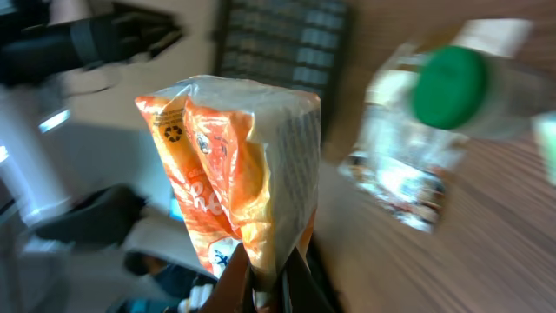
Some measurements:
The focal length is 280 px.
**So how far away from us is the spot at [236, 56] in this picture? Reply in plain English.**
The spot at [236, 56] lies at roughly 51.1 cm from the camera.

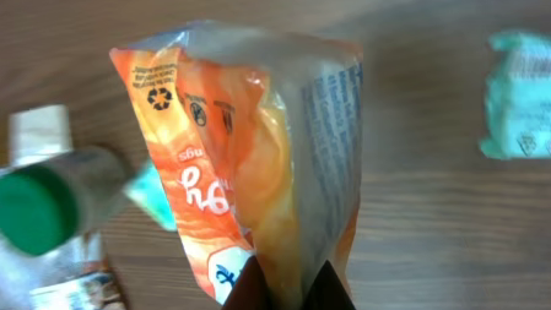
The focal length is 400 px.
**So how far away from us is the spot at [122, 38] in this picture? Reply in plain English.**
The spot at [122, 38] lies at roughly 32.8 cm from the camera.

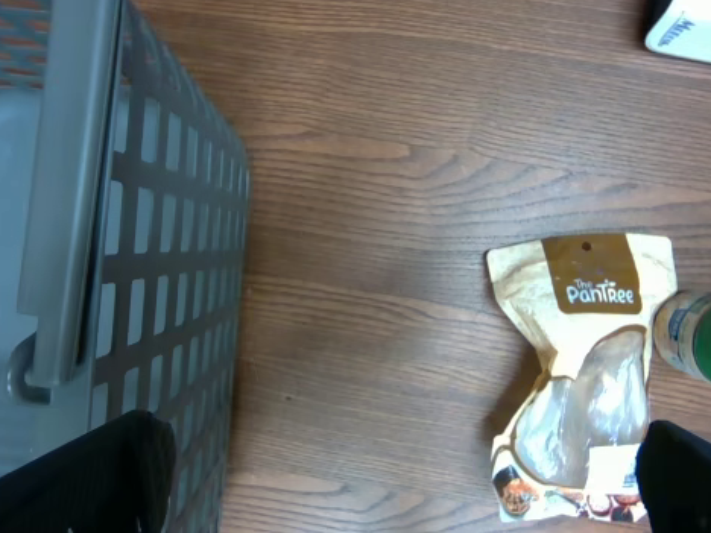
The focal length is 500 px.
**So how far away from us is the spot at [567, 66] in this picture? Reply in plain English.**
The spot at [567, 66] lies at roughly 38.7 cm from the camera.

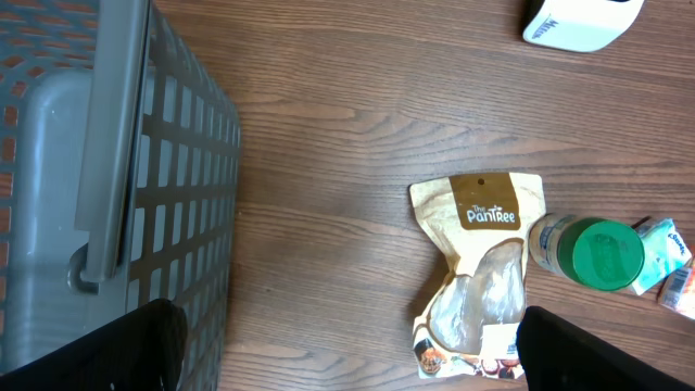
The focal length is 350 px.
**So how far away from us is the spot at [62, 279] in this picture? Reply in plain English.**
The spot at [62, 279] lies at roughly 39.7 cm from the camera.

